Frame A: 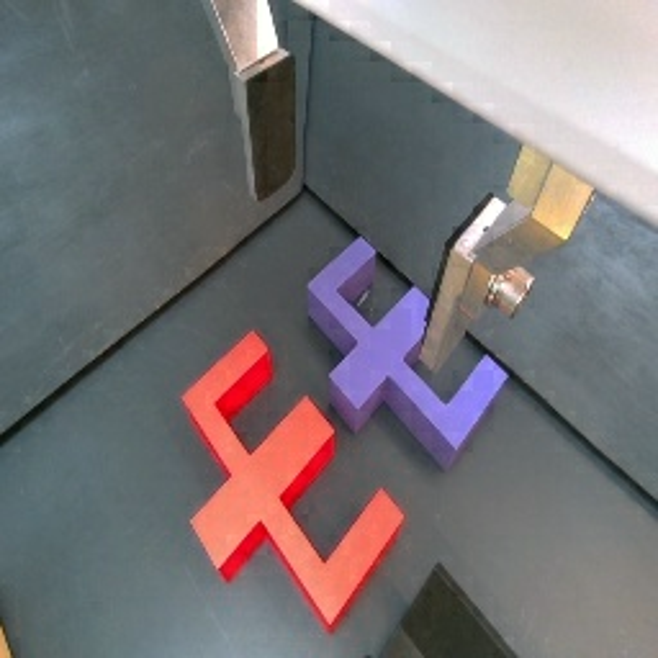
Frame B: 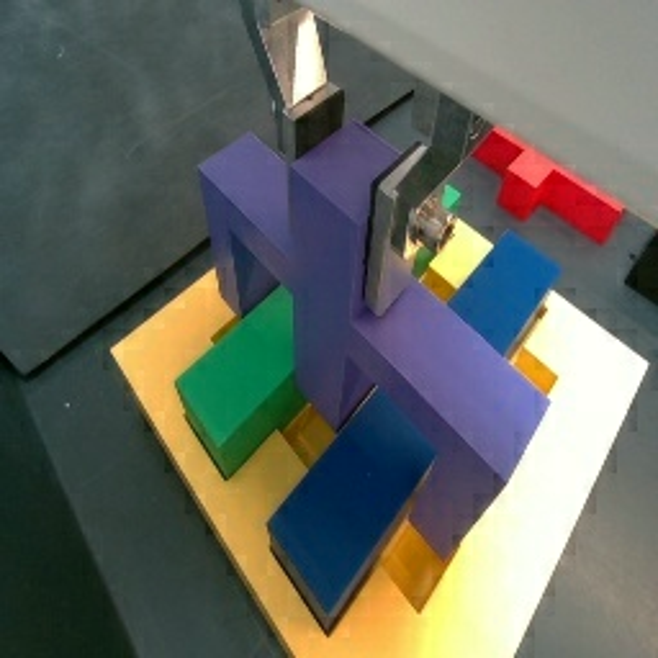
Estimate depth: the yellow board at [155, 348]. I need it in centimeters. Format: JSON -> {"value_cm": 24.1}
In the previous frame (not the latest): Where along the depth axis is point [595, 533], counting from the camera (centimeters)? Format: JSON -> {"value_cm": 28.2}
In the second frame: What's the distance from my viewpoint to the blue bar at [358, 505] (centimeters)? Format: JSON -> {"value_cm": 16.9}
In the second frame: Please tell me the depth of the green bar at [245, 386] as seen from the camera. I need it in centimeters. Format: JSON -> {"value_cm": 19.4}
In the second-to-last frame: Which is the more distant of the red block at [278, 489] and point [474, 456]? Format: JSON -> {"value": "point [474, 456]"}
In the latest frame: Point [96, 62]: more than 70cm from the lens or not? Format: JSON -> {"value": false}
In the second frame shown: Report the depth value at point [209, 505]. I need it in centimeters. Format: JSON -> {"value_cm": 19.7}
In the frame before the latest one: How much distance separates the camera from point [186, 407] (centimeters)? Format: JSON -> {"value_cm": 29.4}
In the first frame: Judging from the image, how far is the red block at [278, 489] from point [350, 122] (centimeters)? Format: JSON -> {"value_cm": 28.2}
